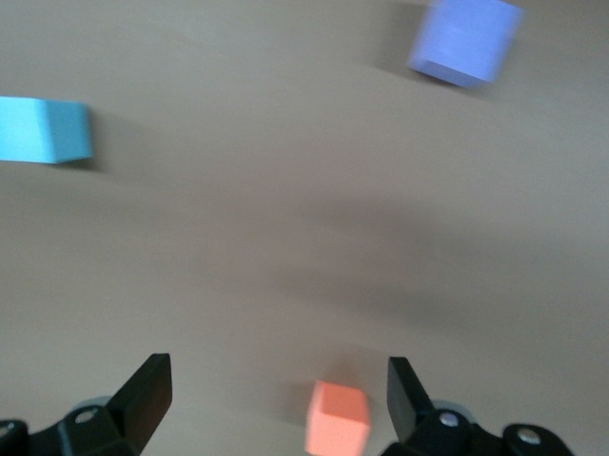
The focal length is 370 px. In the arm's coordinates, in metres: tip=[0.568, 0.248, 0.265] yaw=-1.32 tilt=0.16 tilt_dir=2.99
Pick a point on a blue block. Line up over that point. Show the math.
Blue block: at (41, 130)
Going straight down, the gripper lands at: (309, 220)
Gap right in the image ~ -0.250 m
Gap up in the image ~ 0.104 m
Image right, in the arm's axes = (cos(yaw), sin(yaw)) = (cos(-1.32), sin(-1.32)) = (0.248, -0.969)
Image up, in the arm's axes = (-sin(yaw), cos(yaw)) = (0.969, 0.248)
Move = gap right * image right + gap up * image up = -0.250 * (0.248, -0.969) + 0.104 * (0.969, 0.248) = (0.039, 0.268) m
Target = tip + move = (0.568, 0.248) + (0.039, 0.268) = (0.607, 0.516) m
Distance to move = sqrt(0.039**2 + 0.268**2) = 0.271 m
Lined up already (within 0.02 m)? 0.271 >= 0.02, so no
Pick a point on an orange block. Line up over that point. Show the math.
Orange block: at (337, 420)
Going straight down, the gripper lands at: (309, 220)
Gap right in the image ~ 0.032 m
Gap up in the image ~ -0.233 m
Image right, in the arm's axes = (cos(yaw), sin(yaw)) = (cos(-1.32), sin(-1.32)) = (0.248, -0.969)
Image up, in the arm's axes = (-sin(yaw), cos(yaw)) = (0.969, 0.248)
Move = gap right * image right + gap up * image up = 0.032 * (0.248, -0.969) + (-0.233) * (0.969, 0.248) = (-0.218, -0.089) m
Target = tip + move = (0.568, 0.248) + (-0.218, -0.089) = (0.350, 0.159) m
Distance to move = sqrt((-0.218)**2 + (-0.089)**2) = 0.235 m
Lined up already (within 0.02 m)? 0.235 >= 0.02, so no
